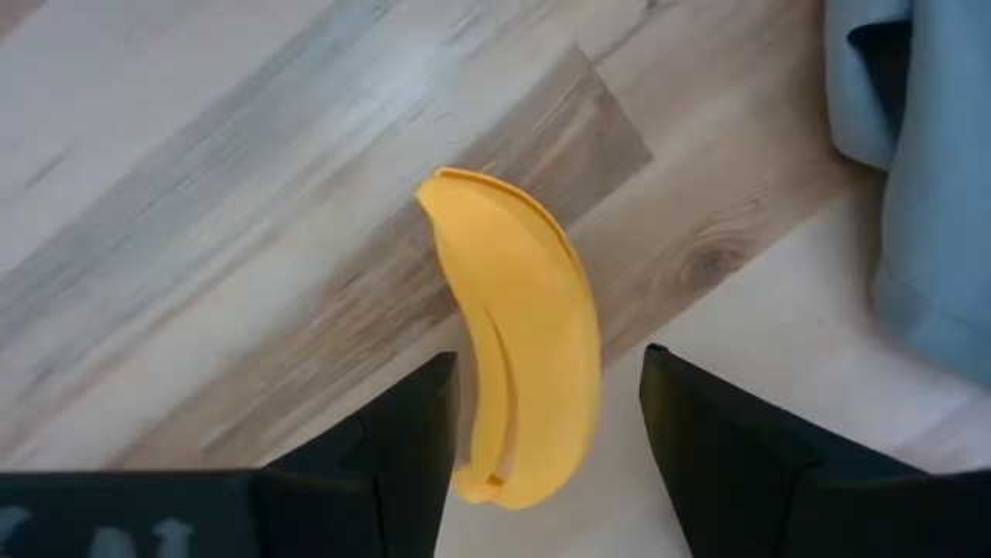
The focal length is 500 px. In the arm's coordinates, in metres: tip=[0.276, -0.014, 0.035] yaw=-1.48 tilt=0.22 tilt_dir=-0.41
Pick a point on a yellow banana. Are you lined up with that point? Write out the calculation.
Yellow banana: pixel (519, 357)
Where the gripper would land: (535, 351)
Offset right in the picture ≈ -0.004 m
Offset up in the picture ≈ -0.002 m
Picture right, in the arm's axes = (cos(yaw), sin(yaw)) = (cos(-1.48), sin(-1.48)) = (0.091, -0.996)
Picture up, in the arm's axes = (-sin(yaw), cos(yaw)) = (0.996, 0.091)
Move = offset right * picture right + offset up * picture up = -0.004 * (0.091, -0.996) + (-0.002) * (0.996, 0.091) = (-0.002, 0.004) m
Goal = tip + move = (0.276, -0.014) + (-0.002, 0.004) = (0.274, -0.010) m
Length of the move = sqrt((-0.002)^2 + 0.004^2) = 0.004 m
Lined up (within 0.02 m)? 0.004 < 0.02, so yes
